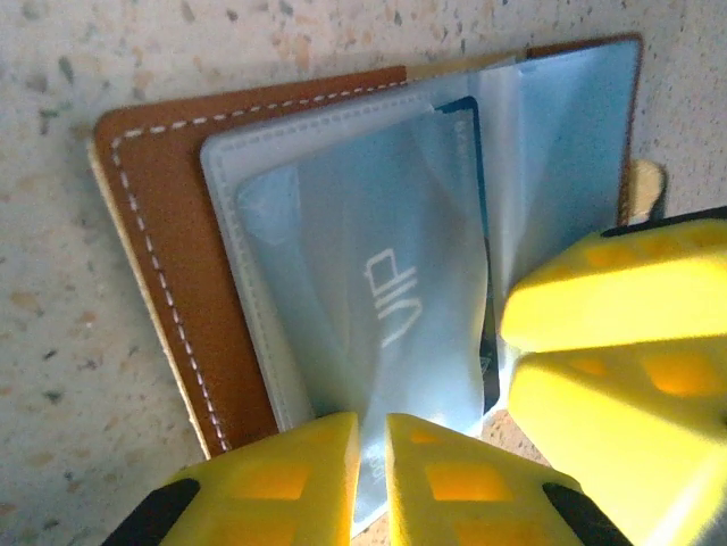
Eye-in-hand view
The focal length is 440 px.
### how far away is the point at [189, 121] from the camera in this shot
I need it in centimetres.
I'd estimate 6.7 cm.

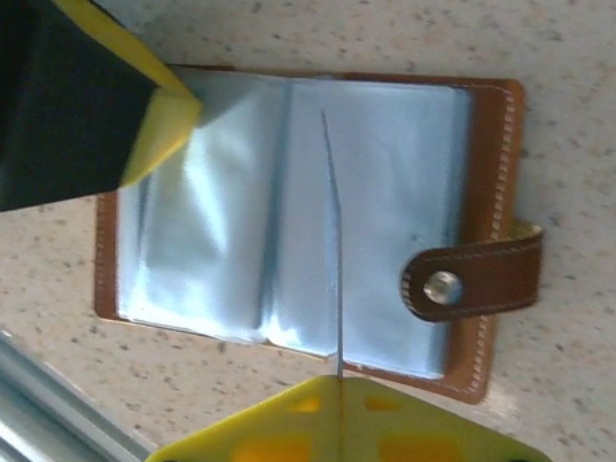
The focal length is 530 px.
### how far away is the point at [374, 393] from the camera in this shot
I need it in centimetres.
I'd estimate 8.4 cm.

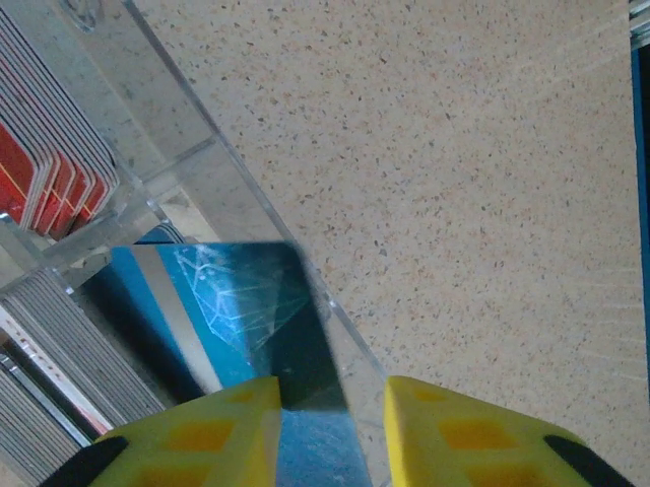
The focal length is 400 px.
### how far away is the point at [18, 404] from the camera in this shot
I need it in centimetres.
I'd estimate 10.2 cm.

